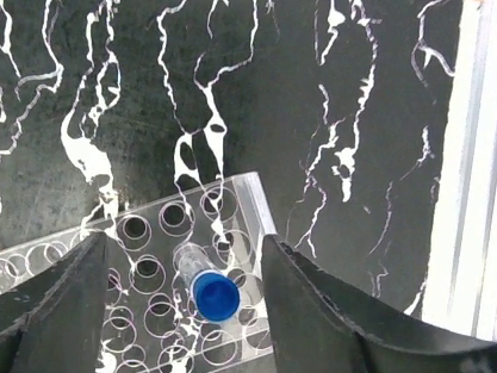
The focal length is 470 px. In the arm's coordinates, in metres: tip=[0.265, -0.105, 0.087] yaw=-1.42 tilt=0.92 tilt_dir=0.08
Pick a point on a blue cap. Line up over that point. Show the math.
Blue cap: at (215, 296)
Where the gripper would land: (170, 231)
Gap right in the picture ~ 0.009 m
Gap up in the picture ~ -0.015 m
Picture right, in the arm's axes = (cos(yaw), sin(yaw)) = (cos(-1.42), sin(-1.42)) = (0.150, -0.989)
Picture up, in the arm's axes = (-sin(yaw), cos(yaw)) = (0.989, 0.150)
Move = gap right * picture right + gap up * picture up = 0.009 * (0.150, -0.989) + (-0.015) * (0.989, 0.150) = (-0.013, -0.011) m
Goal = tip + move = (0.265, -0.105) + (-0.013, -0.011) = (0.252, -0.116) m
Length of the move = sqrt((-0.013)**2 + (-0.011)**2) = 0.017 m
Lined up before moving (within 0.02 m)? 0.017 < 0.02, so yes
